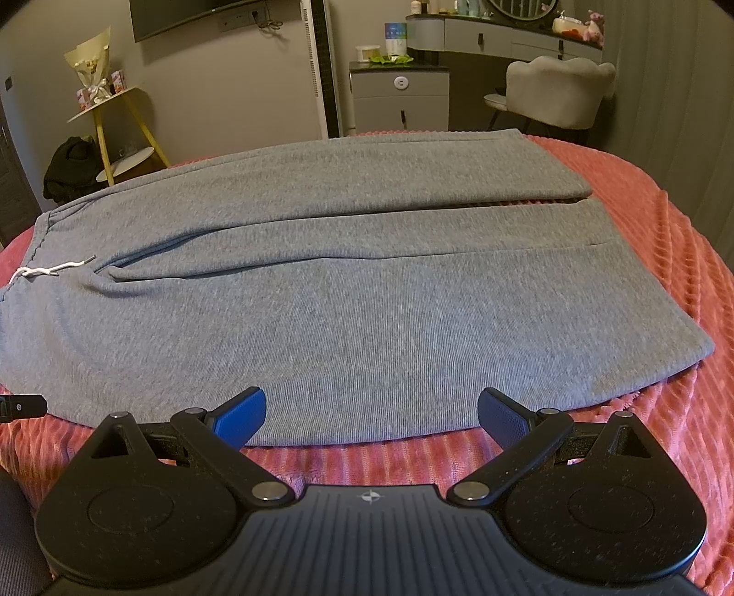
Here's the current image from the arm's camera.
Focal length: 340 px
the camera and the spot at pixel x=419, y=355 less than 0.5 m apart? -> yes
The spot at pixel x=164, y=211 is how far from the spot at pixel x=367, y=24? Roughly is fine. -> 1.48 m
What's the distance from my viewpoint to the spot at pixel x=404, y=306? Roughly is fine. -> 0.27 m
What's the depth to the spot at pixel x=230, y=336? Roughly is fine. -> 0.26 m
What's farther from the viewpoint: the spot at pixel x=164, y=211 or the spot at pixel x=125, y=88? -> the spot at pixel x=125, y=88
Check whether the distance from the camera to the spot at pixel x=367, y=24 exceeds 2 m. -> no
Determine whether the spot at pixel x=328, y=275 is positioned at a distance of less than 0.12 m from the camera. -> no
